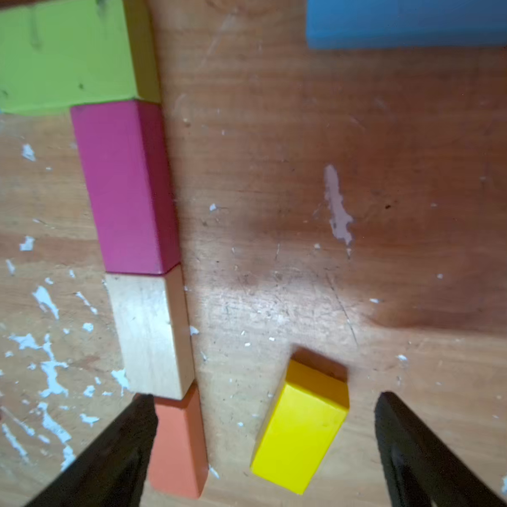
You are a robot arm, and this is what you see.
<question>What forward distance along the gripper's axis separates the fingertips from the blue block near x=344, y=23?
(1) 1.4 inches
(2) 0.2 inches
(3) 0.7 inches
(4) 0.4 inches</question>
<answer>(1) 1.4 inches</answer>
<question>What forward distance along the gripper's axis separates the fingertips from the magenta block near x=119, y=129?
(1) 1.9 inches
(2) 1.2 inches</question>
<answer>(1) 1.9 inches</answer>
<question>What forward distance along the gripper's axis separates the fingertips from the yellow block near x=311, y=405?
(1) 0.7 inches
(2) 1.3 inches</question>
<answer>(1) 0.7 inches</answer>
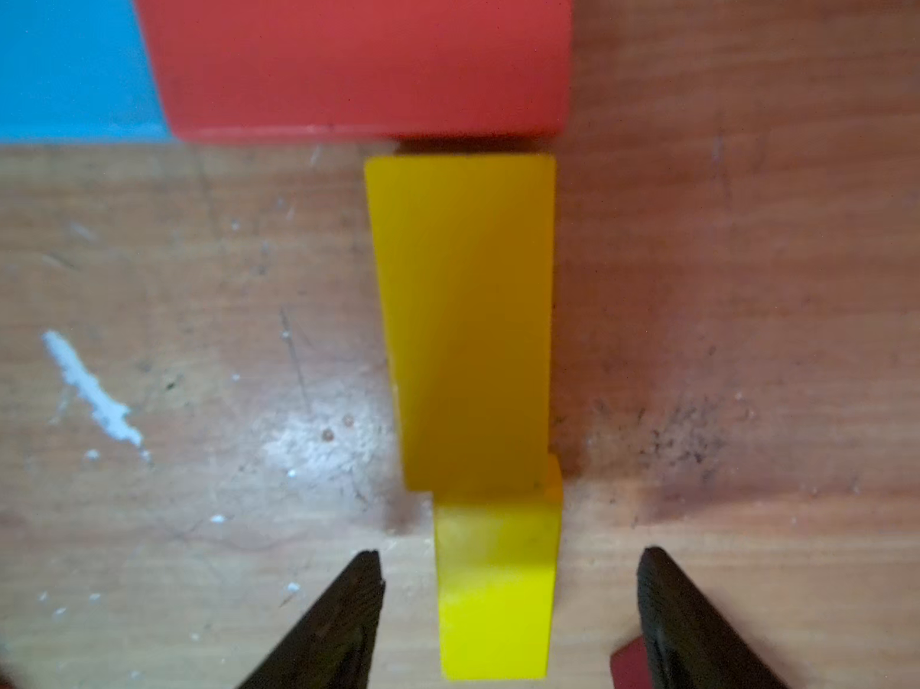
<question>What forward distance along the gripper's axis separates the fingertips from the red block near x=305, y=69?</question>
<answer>0.3 inches</answer>
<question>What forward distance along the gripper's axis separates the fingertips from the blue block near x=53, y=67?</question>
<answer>0.3 inches</answer>
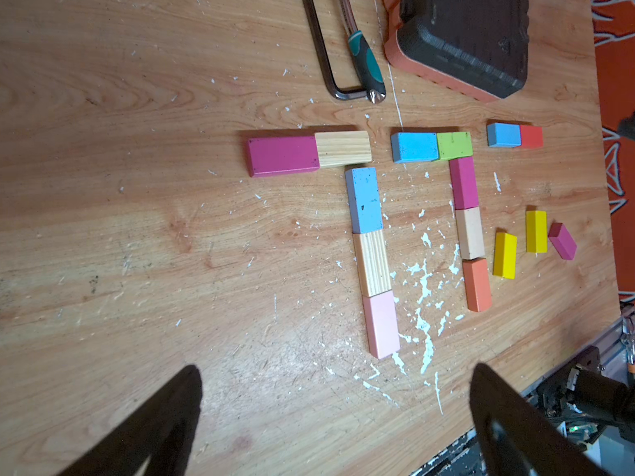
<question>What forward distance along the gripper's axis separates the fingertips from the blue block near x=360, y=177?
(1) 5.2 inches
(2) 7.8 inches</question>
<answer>(2) 7.8 inches</answer>
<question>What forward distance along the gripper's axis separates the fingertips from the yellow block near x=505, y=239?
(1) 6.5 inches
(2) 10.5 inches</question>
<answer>(2) 10.5 inches</answer>
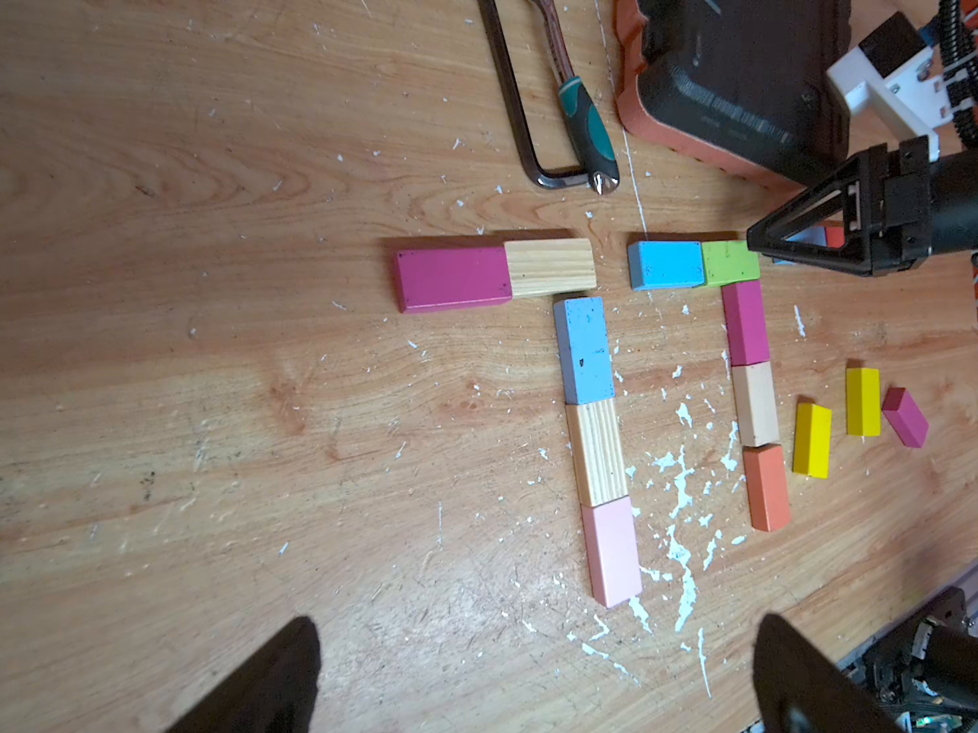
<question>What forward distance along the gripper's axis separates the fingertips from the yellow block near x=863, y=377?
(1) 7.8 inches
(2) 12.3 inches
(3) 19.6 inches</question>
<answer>(2) 12.3 inches</answer>
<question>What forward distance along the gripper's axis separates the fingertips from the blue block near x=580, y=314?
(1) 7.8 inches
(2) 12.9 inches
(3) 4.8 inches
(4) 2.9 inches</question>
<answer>(1) 7.8 inches</answer>
